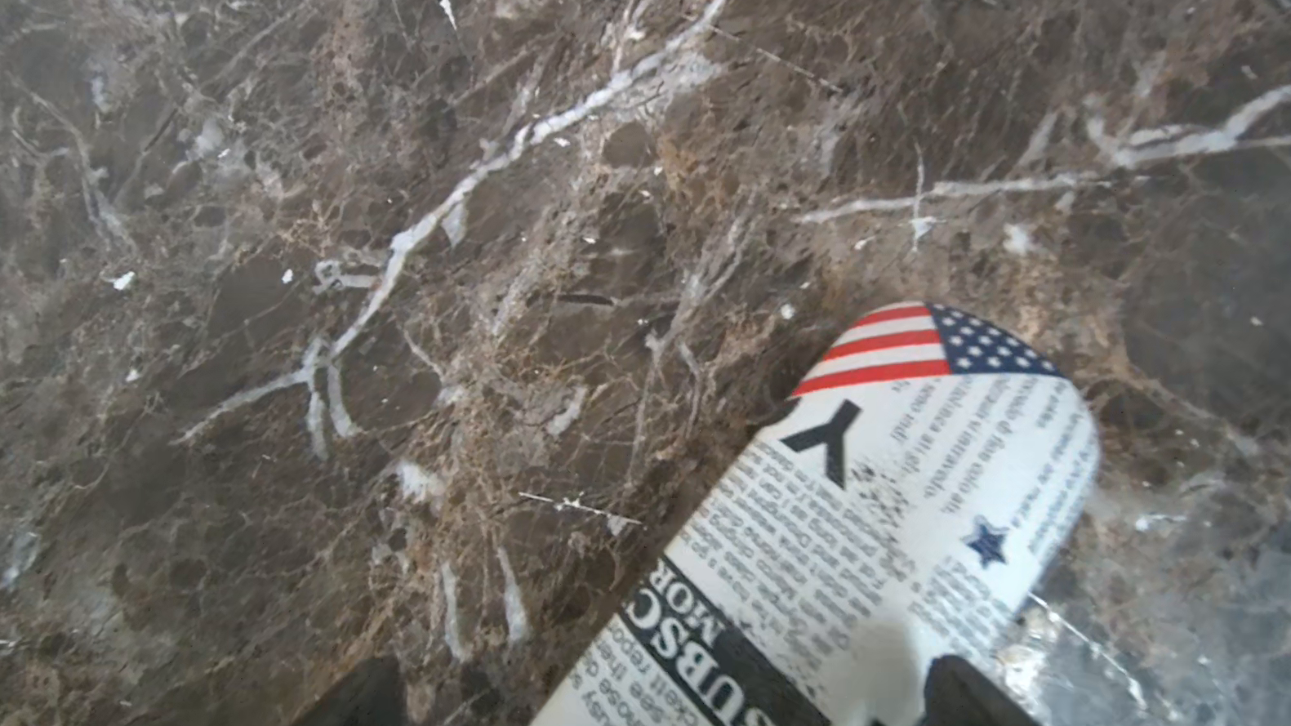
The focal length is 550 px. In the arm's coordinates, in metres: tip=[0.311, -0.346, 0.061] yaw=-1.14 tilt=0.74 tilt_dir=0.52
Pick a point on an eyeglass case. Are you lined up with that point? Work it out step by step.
Eyeglass case: pixel (859, 567)
Going straight down, the gripper lands at: (668, 667)
Error right in the image ≈ 0.039 m
Error up in the image ≈ 0.017 m
Image right, in the arm's axes = (cos(yaw), sin(yaw)) = (cos(-1.14), sin(-1.14)) = (0.418, -0.909)
Image up, in the arm's axes = (-sin(yaw), cos(yaw)) = (0.909, 0.418)
Move = error right × image right + error up × image up = 0.039 × (0.418, -0.909) + 0.017 × (0.909, 0.418) = (0.032, -0.028) m
Target = tip + move = (0.311, -0.346) + (0.032, -0.028) = (0.343, -0.374) m
Length of the move = √(0.032² + (-0.028)²) = 0.043 m
Lined up (within 0.02 m)? 0.043 ≥ 0.02, so no
